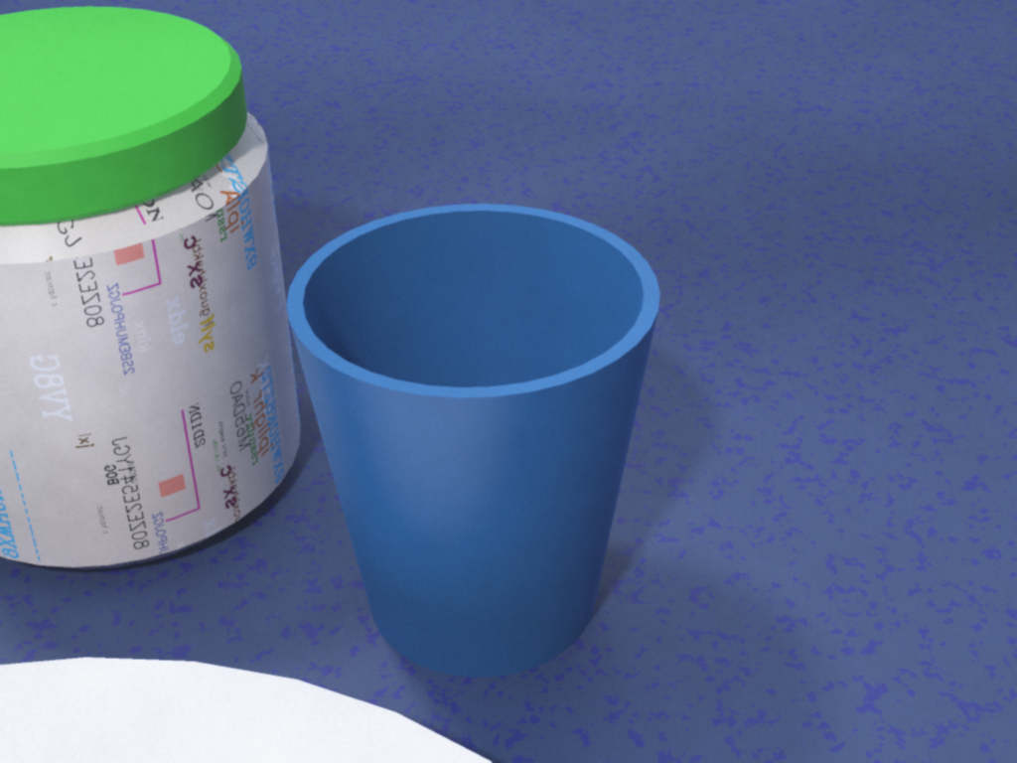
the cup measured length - 0.094 m
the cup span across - 0.060 m
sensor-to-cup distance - 0.254 m
